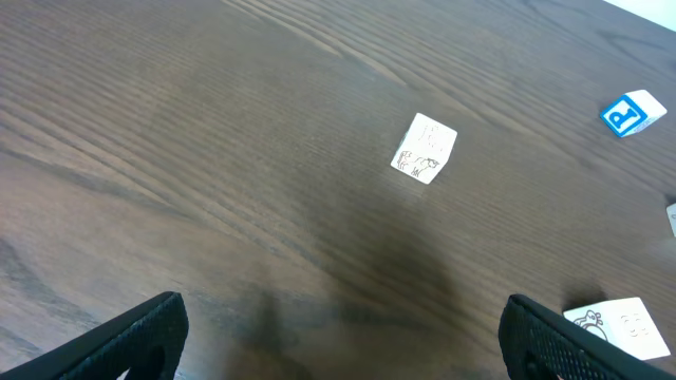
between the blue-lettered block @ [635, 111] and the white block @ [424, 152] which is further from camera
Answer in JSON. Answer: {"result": "blue-lettered block"}
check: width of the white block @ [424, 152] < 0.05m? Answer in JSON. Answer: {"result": true}
